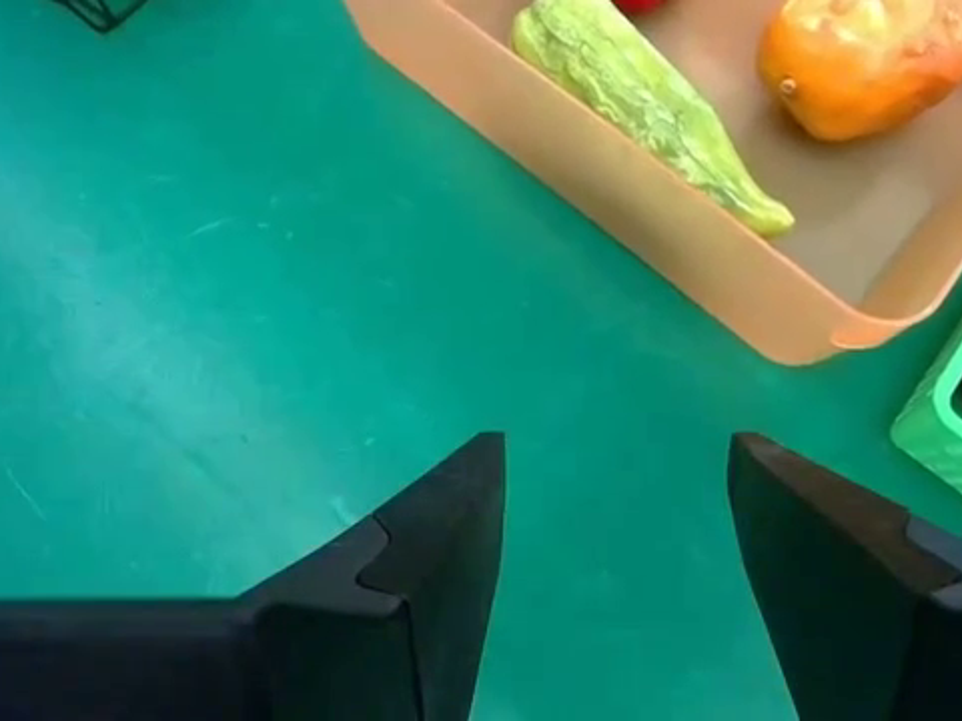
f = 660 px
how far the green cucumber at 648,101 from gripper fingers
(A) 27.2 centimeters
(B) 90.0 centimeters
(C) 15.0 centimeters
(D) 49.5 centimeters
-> (C) 15.0 centimeters
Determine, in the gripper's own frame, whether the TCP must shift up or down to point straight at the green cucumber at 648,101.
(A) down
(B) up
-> (B) up
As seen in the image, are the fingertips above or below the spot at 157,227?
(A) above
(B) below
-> (B) below
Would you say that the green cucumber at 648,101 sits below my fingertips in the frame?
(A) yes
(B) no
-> (B) no
